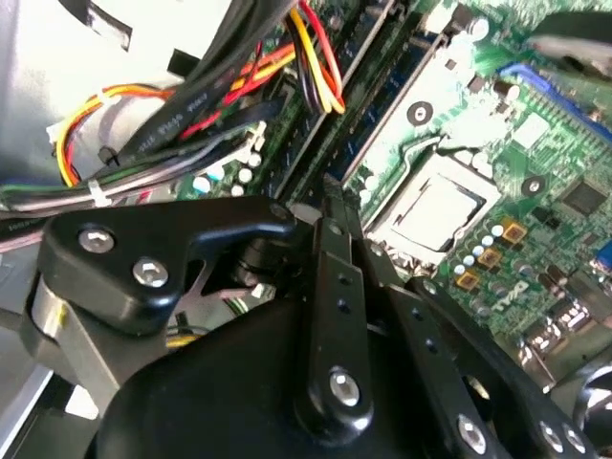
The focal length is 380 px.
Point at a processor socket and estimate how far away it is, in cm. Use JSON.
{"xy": [445, 198], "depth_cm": 18.6}
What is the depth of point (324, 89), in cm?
9.8
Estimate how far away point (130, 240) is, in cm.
7.5
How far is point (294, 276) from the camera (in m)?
0.109
